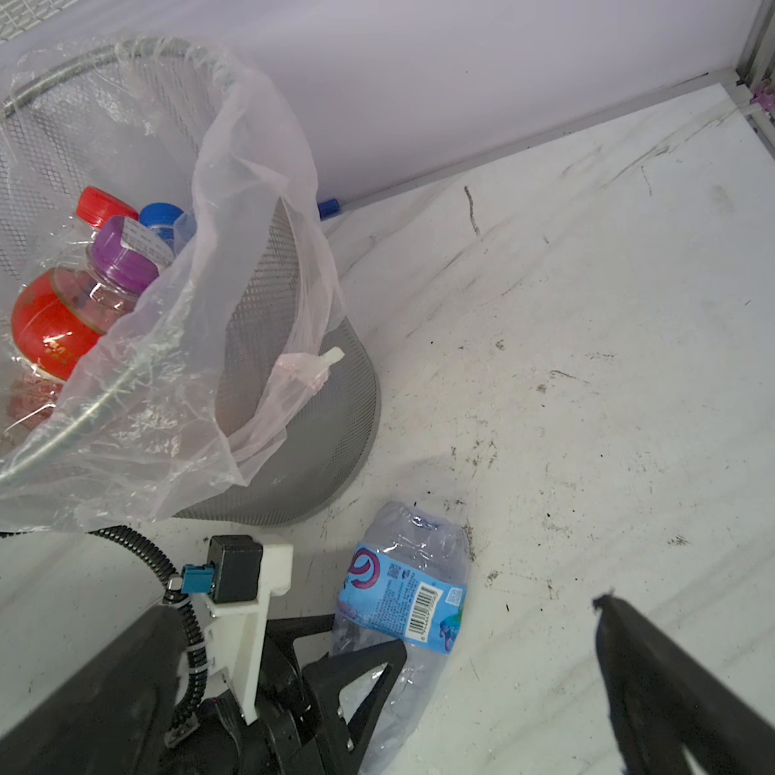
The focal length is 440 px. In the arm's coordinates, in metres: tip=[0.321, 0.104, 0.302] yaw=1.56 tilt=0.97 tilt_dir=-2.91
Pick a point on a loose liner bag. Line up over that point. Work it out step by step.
Loose liner bag: at (239, 201)
Spot straight below the gripper: (501, 608)
Gap right in the picture ~ -0.050 m
Gap up in the picture ~ 0.127 m
Picture right, in the arm's axes = (cos(yaw), sin(yaw)) = (cos(1.56), sin(1.56)) = (0.011, 1.000)
Picture up, in the arm's axes = (-sin(yaw), cos(yaw)) = (-1.000, 0.011)
Move = gap right * picture right + gap up * picture up = -0.050 * (0.011, 1.000) + 0.127 * (-1.000, 0.011) = (-0.128, -0.049) m
New position = tip + move = (0.321, 0.104) + (-0.128, -0.049) = (0.193, 0.055) m
Distance to move = sqrt((-0.128)**2 + (-0.049)**2) = 0.137 m
Lined up before moving (within 0.02 m)? 0.137 >= 0.02, so no
